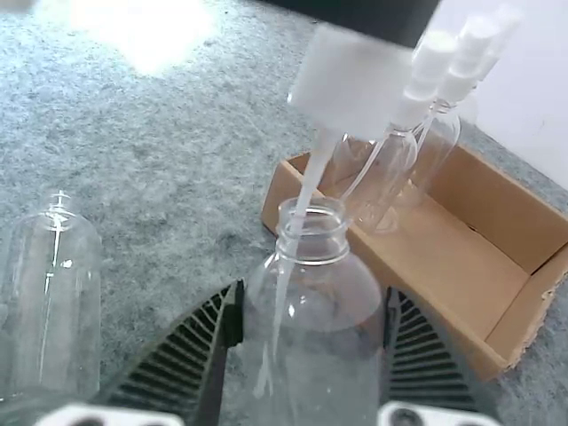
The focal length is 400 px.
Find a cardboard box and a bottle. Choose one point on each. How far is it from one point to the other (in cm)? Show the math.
Cardboard box: at (480, 252), depth ≈ 31.4 cm
Bottle: at (320, 377), depth ≈ 12.0 cm
Offset across the image ≈ 14.0 cm
Depth offset = 31.4 - 12.0 = 19.4 cm
Straight-line distance = sqrt(offset across the image^2 + depth offset^2) = sqrt(14.0^2 + 19.4^2) = 23.9 cm
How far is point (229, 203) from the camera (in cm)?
27.9
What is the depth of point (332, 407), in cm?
12.1
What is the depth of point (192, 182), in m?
0.285
